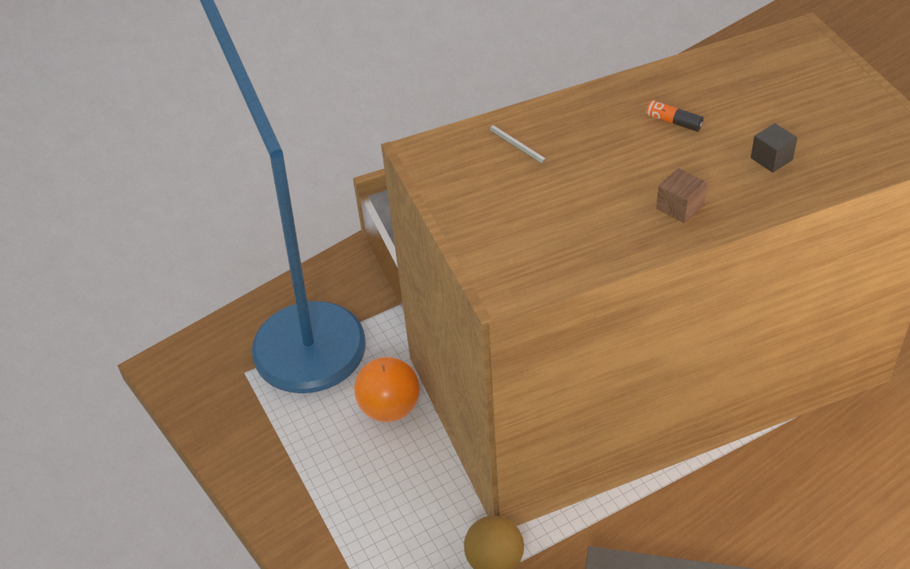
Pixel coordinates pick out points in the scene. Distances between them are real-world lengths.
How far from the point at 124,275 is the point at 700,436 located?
180.9 centimetres

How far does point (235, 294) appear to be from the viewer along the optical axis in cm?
260.5

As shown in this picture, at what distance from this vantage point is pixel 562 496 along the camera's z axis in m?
1.140

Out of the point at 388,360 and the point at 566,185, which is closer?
the point at 566,185

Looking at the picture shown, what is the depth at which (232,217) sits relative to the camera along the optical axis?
9.095 feet

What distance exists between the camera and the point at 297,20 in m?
3.300

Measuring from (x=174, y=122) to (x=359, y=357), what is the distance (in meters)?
1.914

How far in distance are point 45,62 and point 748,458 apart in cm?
261.9

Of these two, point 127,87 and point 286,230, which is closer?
point 286,230

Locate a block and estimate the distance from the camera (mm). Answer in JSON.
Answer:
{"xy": [681, 195], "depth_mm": 957}

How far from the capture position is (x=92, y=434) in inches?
93.19

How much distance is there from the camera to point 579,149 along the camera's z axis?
3.429ft

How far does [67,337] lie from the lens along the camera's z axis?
2.546 meters

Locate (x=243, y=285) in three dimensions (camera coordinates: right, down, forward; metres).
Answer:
(-0.473, 0.002, 2.621)

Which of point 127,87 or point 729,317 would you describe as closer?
point 729,317

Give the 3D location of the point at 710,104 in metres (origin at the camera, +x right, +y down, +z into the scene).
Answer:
(0.235, -0.166, 1.077)

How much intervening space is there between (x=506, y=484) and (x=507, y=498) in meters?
0.025

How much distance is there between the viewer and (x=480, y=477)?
1.122 m

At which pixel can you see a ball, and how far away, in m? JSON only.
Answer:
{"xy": [493, 544], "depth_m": 1.072}
